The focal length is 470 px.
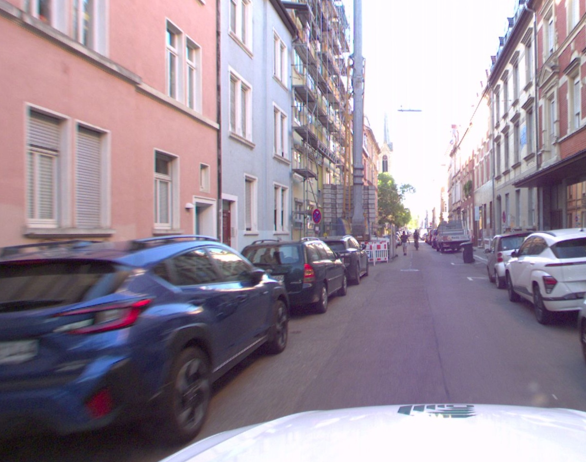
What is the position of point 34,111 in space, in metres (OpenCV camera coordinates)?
(-3.96, -1.95, 9.19)

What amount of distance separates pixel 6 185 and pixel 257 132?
39.5 ft

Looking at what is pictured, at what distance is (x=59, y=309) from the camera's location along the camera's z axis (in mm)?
3516

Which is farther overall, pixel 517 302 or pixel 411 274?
pixel 411 274

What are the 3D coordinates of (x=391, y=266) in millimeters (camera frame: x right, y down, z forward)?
(4437, 1565, 20314)

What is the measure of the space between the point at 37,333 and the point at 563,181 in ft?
56.0

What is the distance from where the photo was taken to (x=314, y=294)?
29.4 feet

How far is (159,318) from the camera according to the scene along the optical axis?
3702 mm

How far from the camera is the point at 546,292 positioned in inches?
266

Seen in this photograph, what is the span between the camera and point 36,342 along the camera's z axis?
349 centimetres

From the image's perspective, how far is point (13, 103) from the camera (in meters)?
8.50

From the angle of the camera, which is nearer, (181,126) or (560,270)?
(560,270)

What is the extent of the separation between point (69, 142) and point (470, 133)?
138 ft

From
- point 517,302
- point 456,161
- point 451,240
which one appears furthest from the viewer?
point 456,161

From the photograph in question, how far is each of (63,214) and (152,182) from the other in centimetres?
300

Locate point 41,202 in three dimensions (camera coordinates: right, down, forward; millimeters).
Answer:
(-3953, -482, 9400)

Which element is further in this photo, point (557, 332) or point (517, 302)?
point (517, 302)

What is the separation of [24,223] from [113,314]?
5.89 metres

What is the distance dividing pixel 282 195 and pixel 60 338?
18804 millimetres

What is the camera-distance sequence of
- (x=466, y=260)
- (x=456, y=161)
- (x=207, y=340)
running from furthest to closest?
(x=456, y=161) > (x=466, y=260) > (x=207, y=340)

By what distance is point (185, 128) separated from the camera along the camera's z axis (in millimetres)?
13961

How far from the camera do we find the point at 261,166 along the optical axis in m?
20.0

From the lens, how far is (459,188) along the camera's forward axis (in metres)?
56.9
